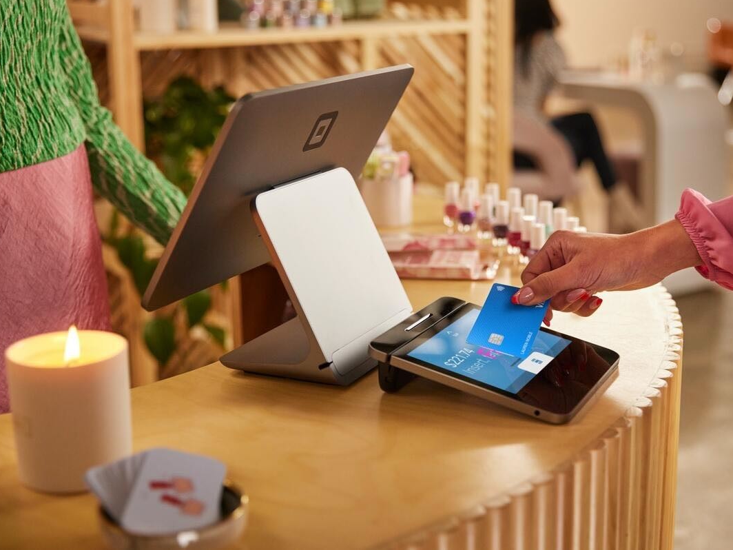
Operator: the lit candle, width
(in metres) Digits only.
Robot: 0.09
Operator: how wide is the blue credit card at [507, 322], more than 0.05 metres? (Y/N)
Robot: Y
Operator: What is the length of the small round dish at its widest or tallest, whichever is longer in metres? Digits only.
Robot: 0.10
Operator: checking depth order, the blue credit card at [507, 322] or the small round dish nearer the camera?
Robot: small round dish
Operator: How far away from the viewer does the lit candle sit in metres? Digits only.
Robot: 1.13
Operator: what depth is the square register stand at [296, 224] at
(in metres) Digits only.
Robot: 1.34
